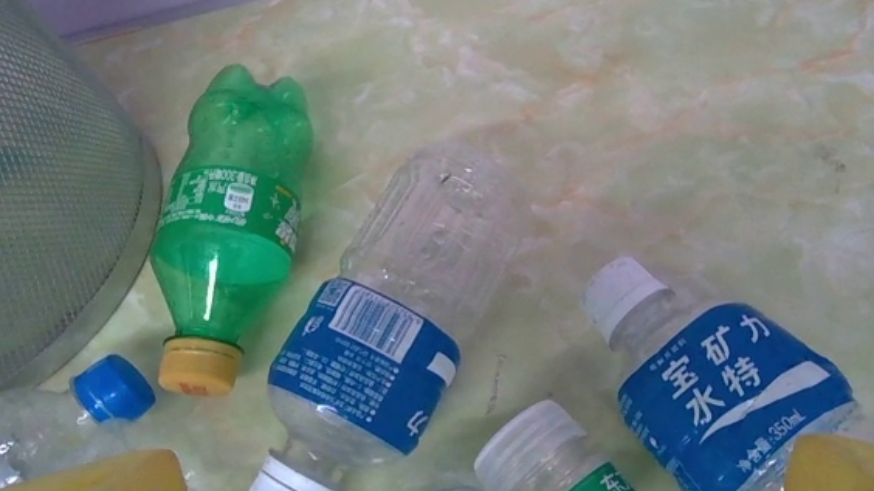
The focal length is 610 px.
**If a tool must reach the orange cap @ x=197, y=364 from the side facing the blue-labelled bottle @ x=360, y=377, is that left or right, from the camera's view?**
Right

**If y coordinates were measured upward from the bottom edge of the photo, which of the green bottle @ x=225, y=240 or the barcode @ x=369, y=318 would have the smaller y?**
The barcode

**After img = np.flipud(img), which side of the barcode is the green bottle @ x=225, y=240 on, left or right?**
Left

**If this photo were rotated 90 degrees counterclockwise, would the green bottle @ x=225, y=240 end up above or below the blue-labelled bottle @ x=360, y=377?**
Below

